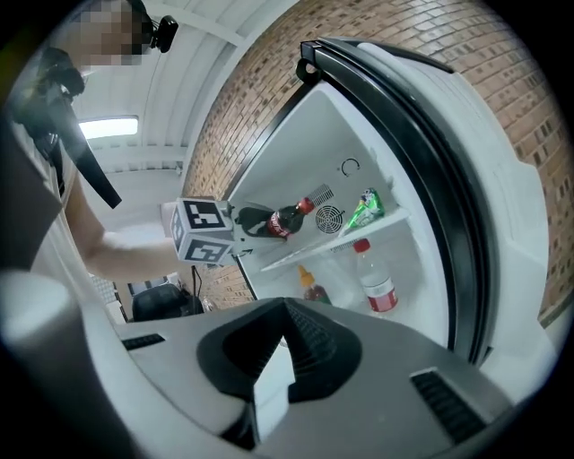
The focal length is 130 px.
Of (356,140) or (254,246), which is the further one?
(356,140)

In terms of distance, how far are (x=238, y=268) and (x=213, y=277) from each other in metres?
0.75

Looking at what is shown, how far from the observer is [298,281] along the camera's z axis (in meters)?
0.42

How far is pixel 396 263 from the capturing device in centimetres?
27.4

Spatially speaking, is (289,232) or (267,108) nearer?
(289,232)

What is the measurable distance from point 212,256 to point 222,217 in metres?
0.06

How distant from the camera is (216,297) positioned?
5.341 feet

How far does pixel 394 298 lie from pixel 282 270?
301 mm

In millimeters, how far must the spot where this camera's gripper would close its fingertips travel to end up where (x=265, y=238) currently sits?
140

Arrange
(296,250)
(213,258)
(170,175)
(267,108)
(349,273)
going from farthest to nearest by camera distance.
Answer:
1. (170,175)
2. (267,108)
3. (296,250)
4. (349,273)
5. (213,258)

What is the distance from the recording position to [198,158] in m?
1.18

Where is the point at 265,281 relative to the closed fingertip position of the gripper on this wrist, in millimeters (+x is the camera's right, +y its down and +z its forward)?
(-51, 99, 253)

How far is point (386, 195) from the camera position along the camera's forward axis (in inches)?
10.45

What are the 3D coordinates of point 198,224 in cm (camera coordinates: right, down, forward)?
(-10.1, -0.2, 14.1)

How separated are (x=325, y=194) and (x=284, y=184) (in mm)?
117

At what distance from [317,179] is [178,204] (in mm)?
329

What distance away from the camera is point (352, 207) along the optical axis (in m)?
0.32

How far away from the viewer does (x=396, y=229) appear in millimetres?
266

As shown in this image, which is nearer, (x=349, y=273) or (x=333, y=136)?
(x=333, y=136)

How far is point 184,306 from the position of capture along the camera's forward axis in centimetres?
65.5

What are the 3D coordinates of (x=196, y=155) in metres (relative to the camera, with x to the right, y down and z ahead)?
(-0.955, -0.766, 1.203)

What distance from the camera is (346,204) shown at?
1.090 ft

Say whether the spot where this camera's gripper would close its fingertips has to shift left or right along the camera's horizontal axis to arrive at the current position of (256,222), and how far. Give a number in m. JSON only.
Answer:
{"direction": "left", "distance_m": 0.054}

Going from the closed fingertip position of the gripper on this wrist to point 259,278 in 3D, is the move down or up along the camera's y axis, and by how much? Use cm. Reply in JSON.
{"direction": "down", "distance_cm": 8.9}

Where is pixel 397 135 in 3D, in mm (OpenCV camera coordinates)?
(90, -73, 78)

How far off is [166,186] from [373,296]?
97.80 inches

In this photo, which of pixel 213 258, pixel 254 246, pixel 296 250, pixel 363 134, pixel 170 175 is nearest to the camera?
pixel 363 134
